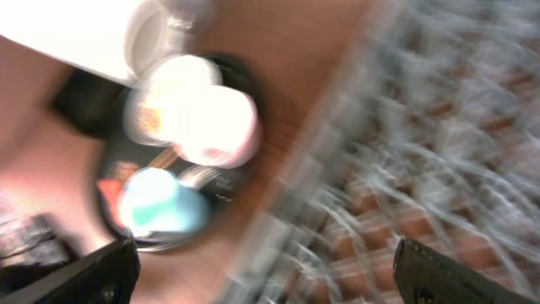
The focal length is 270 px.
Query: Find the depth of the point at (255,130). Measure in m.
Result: Depth: 0.393 m.
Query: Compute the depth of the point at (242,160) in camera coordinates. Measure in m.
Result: 0.394 m, roughly.
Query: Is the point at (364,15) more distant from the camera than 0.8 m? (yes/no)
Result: No
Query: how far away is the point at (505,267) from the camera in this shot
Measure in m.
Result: The point at (505,267) sits about 0.235 m away.
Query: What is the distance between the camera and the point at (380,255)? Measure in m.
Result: The camera is 0.285 m from the point at (380,255).
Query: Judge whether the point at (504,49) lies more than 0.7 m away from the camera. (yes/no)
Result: No
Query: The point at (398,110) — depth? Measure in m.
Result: Looks like 0.321 m.
